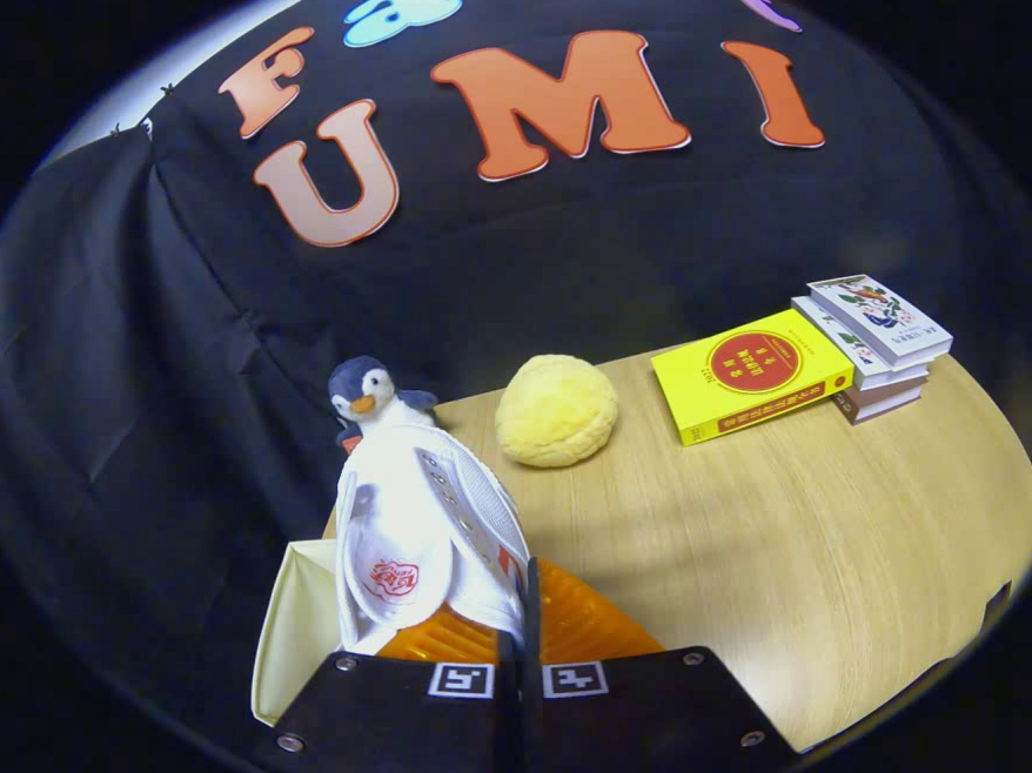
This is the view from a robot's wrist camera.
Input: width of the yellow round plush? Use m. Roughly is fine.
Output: 0.15
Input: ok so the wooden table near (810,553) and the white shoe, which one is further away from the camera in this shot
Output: wooden table
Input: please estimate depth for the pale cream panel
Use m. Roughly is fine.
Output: 0.25
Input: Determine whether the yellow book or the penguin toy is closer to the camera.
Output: yellow book
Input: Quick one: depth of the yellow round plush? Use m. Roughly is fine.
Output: 0.46
